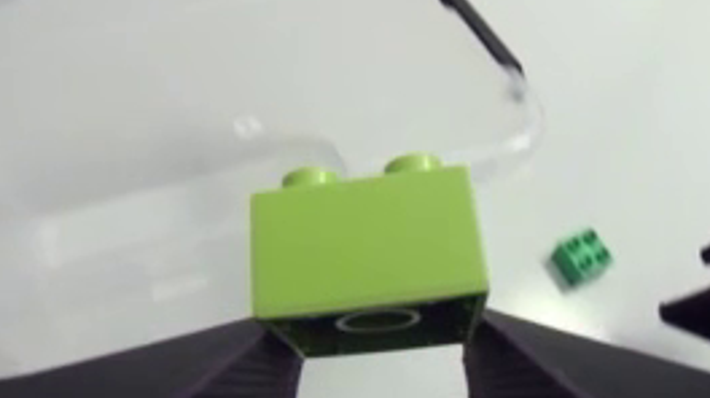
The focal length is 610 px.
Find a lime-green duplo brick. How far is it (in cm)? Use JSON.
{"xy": [364, 248], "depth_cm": 9.2}
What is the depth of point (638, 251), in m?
0.43
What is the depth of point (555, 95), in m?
0.53
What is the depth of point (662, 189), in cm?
47.6
